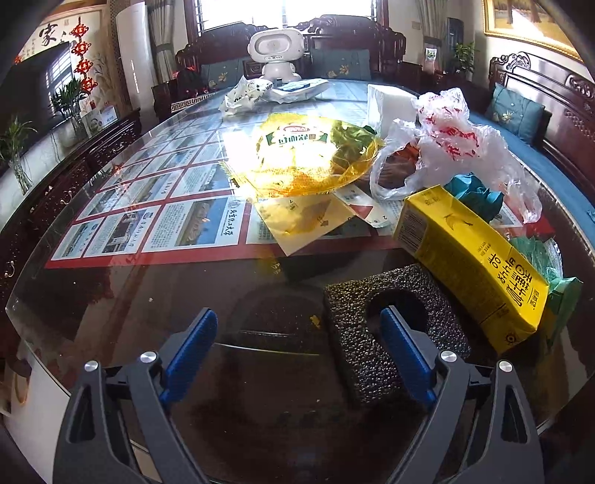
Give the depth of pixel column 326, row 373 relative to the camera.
10.6 cm
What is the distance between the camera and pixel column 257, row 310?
13.4 cm
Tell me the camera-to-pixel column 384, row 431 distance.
8.0 cm
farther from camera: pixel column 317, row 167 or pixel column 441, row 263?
pixel column 317, row 167
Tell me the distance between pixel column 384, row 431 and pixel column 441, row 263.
10.4 cm
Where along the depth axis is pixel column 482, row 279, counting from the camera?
9.7 cm
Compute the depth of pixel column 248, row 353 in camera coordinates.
11.5 cm
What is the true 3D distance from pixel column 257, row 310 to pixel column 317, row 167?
9.9 cm
